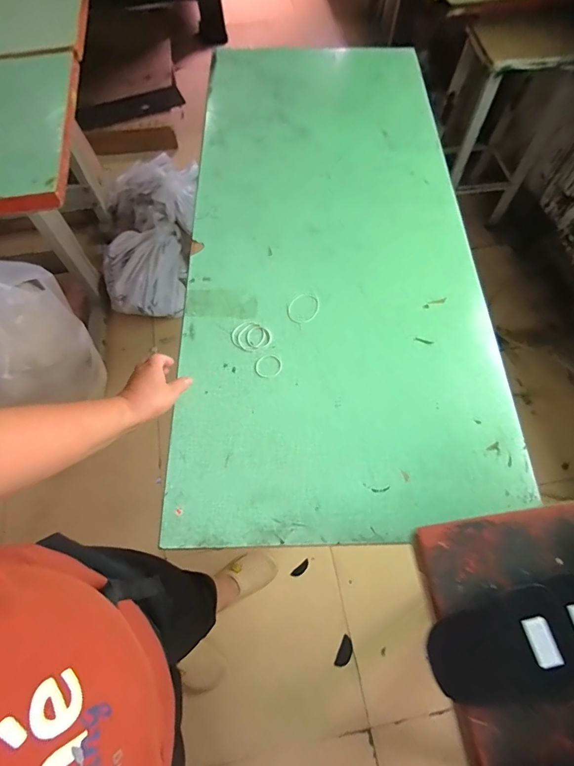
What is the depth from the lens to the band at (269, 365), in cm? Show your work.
Opposite edges: (253, 366), (282, 366)
Physical size across the line of sight ~ 4.6 cm
Size in pixels = 282 - 253 = 29 px
Focal length ~ 390 px
Distance = focal length * physical size / size in pixels = 390 * 4.6 / 29 = 61.9 cm
